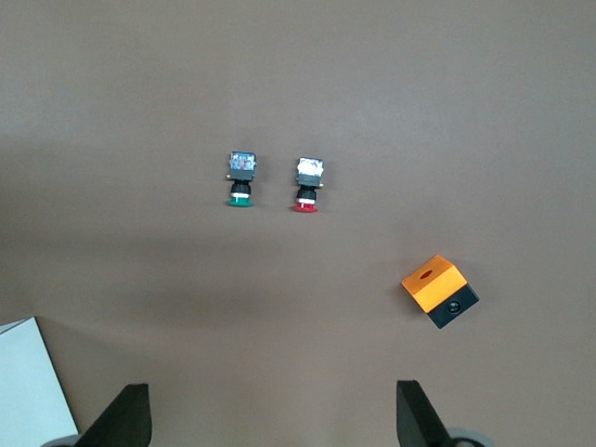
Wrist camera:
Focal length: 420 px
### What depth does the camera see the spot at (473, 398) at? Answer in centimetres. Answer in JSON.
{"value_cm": 68.0}

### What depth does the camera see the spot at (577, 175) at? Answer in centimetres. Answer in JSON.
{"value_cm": 62.8}

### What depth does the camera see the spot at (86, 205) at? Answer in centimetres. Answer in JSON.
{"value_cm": 64.9}

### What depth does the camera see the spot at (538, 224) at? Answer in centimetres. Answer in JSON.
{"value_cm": 63.9}

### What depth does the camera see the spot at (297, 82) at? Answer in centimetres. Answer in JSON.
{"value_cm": 61.9}

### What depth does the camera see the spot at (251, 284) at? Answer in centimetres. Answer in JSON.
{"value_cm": 66.1}

